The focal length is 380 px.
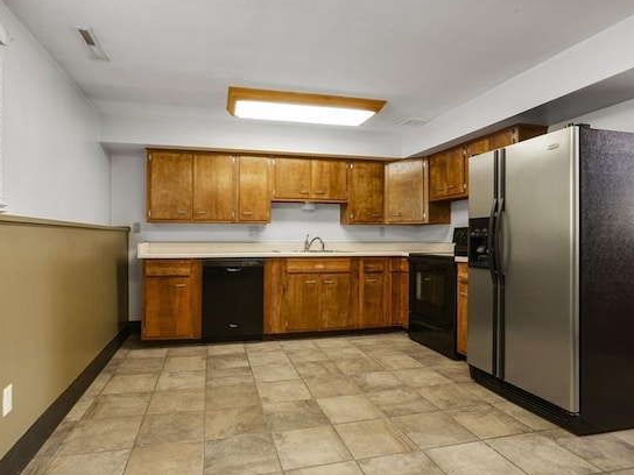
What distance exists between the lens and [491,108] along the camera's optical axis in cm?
346

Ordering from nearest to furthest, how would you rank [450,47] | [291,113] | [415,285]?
[450,47] < [291,113] < [415,285]

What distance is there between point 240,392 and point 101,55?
2674mm

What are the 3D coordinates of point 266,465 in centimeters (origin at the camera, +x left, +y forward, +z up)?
(26, 189, -114)

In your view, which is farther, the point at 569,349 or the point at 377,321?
the point at 377,321

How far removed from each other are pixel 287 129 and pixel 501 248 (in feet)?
8.93

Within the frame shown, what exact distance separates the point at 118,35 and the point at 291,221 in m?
2.91

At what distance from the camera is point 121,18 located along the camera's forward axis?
2.24m

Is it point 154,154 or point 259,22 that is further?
point 154,154

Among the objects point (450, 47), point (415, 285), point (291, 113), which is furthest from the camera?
point (415, 285)

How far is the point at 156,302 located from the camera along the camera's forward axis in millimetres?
3867

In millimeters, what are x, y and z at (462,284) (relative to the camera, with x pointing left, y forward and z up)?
(-1336, 3574, -437)

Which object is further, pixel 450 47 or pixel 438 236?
pixel 438 236

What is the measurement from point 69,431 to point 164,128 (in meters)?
2.98

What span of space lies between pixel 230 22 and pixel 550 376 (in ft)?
9.68

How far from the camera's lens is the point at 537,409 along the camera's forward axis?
2524 millimetres

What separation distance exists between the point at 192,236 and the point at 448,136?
10.3ft

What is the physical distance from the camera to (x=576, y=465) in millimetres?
1980

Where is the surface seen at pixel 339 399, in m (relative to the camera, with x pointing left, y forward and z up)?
(-0.16, 2.68, -1.14)

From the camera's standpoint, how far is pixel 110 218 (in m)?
4.36

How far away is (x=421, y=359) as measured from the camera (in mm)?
3660

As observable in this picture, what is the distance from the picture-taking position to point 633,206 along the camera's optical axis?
94.1 inches

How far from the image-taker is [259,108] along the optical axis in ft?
11.6
